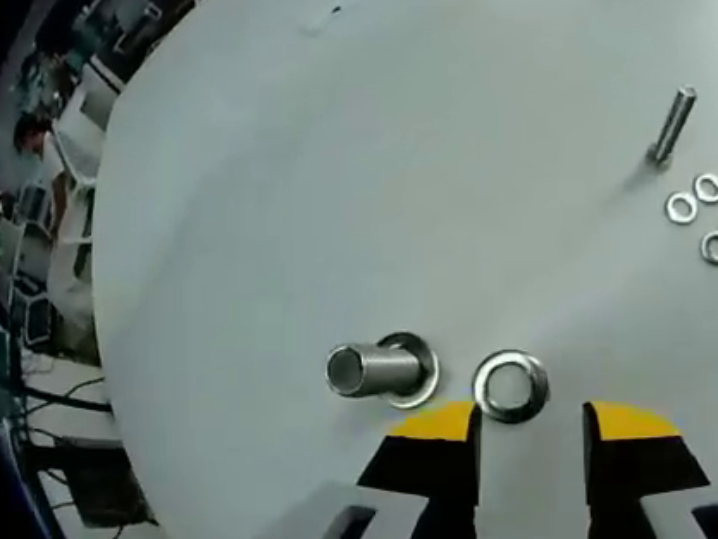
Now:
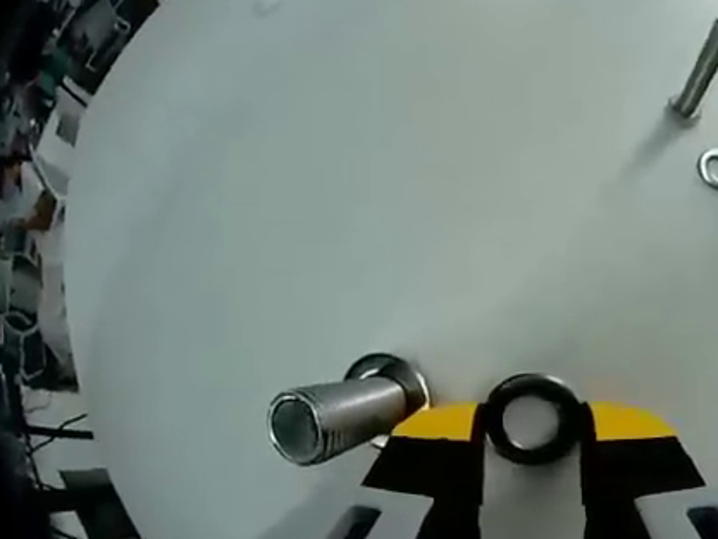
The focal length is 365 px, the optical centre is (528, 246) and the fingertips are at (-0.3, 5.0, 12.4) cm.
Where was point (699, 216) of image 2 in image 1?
[663, 246]
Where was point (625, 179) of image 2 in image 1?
[605, 210]
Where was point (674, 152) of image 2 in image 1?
[647, 191]
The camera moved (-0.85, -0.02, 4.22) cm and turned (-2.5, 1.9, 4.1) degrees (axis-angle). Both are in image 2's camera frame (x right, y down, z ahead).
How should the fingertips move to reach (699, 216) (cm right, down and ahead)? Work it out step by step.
Match in image 1: (663, 246)
Lens distortion: too large to triangulate
Depth by eye ≈ 14.2 cm
Right of the camera ≈ 7.2 cm
Down from the camera ≈ -1.3 cm
From the fingertips = (right, down, depth) - fingertips = (7.2, -1.3, 14.2) - (-0.3, 5.0, 12.4) = (7.5, -6.3, 1.8) cm
Between the fingers? no
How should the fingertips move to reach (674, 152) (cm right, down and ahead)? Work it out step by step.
Match in image 1: (647, 191)
Lens distortion: too large to triangulate
Depth by eye ≈ 15.0 cm
Right of the camera ≈ 6.5 cm
Down from the camera ≈ -4.2 cm
From the fingertips = (right, down, depth) - fingertips = (6.5, -4.2, 15.0) - (-0.3, 5.0, 12.4) = (6.8, -9.2, 2.6) cm
Between the fingers? no
